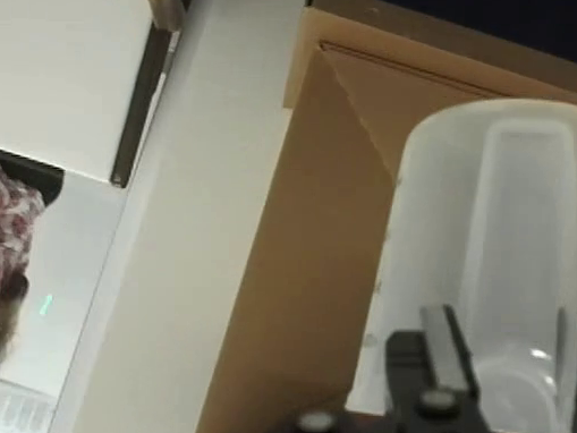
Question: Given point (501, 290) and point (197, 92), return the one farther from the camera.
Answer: point (197, 92)

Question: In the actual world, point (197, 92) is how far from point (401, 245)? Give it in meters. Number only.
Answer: 1.16

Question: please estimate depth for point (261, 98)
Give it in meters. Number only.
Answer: 1.33

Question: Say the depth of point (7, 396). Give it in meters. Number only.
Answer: 2.57

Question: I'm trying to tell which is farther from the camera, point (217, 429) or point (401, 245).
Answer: point (217, 429)

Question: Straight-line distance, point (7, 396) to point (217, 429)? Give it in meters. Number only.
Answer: 1.82

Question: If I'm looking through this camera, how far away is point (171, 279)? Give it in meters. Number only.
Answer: 1.27

